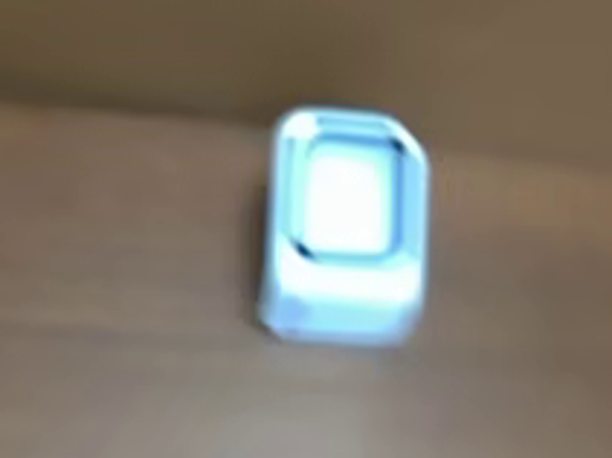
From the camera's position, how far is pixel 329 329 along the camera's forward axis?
602mm

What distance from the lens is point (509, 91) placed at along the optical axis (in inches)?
26.14

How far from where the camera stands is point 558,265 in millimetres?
679

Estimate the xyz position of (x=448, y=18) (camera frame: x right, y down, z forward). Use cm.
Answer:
(9.0, -13.5, 60.1)

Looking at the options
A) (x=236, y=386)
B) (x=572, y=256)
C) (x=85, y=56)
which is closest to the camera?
(x=236, y=386)

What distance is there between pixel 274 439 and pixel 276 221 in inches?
5.17

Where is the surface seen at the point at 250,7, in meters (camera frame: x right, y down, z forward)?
(-0.036, -0.141, 0.591)

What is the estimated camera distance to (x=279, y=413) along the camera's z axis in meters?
0.589

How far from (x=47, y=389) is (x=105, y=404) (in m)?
0.036

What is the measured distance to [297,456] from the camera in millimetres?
578

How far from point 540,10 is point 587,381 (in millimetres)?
243

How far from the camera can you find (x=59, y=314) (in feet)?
1.935

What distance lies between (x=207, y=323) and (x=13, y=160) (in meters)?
0.176

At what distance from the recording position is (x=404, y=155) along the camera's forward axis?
1.931 feet

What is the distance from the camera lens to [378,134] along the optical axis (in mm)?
587

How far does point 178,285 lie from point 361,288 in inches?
4.87

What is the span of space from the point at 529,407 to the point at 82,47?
377mm

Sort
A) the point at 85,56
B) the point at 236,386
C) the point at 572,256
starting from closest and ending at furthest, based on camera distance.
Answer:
the point at 236,386, the point at 85,56, the point at 572,256

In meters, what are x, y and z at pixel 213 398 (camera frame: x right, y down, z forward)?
(-0.058, 0.103, 0.585)

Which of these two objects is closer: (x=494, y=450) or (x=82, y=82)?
(x=494, y=450)

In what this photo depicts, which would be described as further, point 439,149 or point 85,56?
point 439,149

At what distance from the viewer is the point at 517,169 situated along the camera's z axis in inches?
28.04

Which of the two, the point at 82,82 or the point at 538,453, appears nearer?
the point at 538,453
